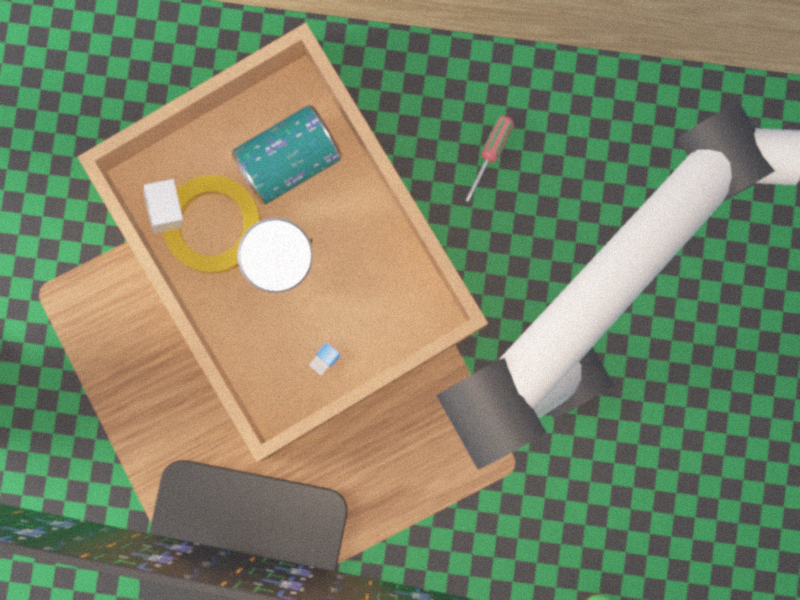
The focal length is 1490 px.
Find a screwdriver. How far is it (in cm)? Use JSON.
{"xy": [494, 146], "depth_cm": 174.2}
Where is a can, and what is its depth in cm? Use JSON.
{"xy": [275, 255], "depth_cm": 167.7}
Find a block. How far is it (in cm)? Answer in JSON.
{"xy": [163, 206], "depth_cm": 168.2}
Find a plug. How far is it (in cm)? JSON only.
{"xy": [324, 359], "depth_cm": 172.6}
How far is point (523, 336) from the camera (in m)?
1.413
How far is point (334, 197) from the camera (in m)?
1.755
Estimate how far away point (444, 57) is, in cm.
177.2
